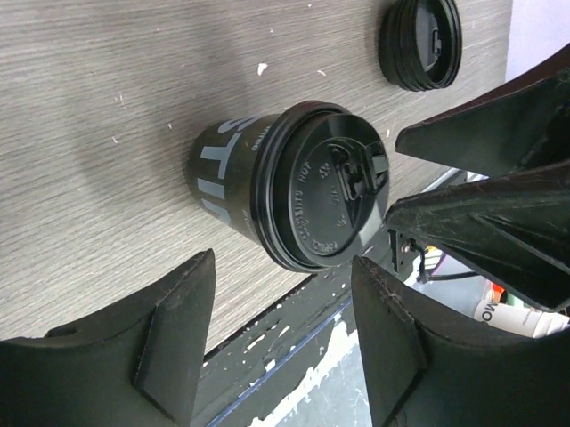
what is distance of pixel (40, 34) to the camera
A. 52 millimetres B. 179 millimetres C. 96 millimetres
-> B. 179 millimetres
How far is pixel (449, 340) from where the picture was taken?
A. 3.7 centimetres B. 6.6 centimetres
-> B. 6.6 centimetres
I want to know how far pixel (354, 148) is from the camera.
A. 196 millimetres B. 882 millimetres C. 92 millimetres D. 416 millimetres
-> A. 196 millimetres
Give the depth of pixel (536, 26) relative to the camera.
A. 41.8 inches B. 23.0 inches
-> B. 23.0 inches
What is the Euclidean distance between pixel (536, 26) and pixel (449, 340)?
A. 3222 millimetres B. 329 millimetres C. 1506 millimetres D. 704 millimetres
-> D. 704 millimetres
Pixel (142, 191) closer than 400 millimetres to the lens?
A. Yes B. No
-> A. Yes
